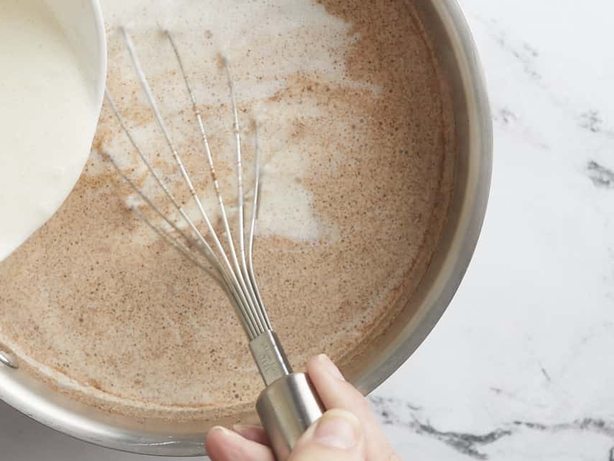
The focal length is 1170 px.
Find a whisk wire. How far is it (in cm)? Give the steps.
Pixel: (212, 247)
Edges: (122, 28), (256, 337)
Apparent span = √((256 − 122)² + (337 − 28)²) = 337 px
Real span ≈ 13.0 cm
Depth = focal length × real span ÷ apparent span = 1170 × 13.0 ÷ 337 = 45.1 cm
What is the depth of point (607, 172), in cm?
49.0
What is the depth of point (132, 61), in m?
0.466
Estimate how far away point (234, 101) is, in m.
0.466
